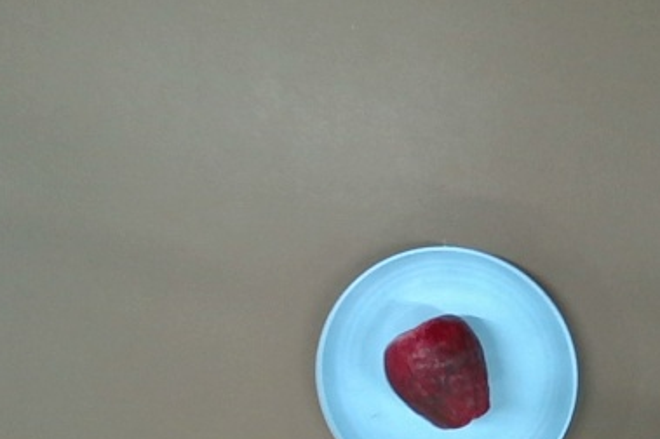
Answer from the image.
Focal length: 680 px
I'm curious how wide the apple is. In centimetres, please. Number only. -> 6.4
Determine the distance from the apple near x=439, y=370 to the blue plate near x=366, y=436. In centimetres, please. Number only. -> 11.2
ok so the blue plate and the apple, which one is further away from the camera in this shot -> blue plate
